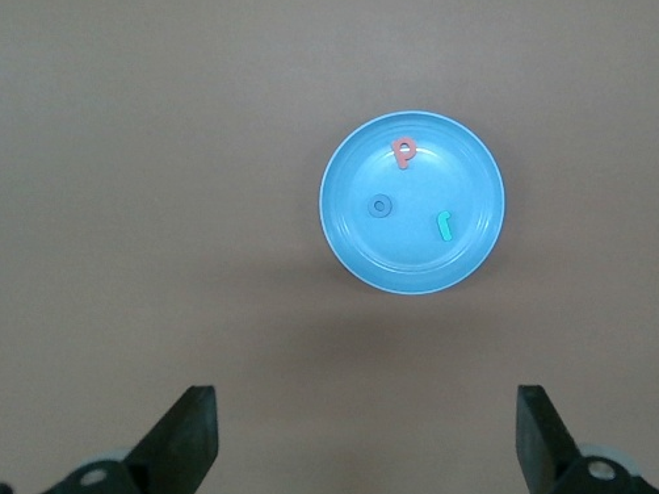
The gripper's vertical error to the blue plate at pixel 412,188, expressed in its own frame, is 4 centimetres up.
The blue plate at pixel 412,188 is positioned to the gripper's right.
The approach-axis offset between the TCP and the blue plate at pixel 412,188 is 40 centimetres.
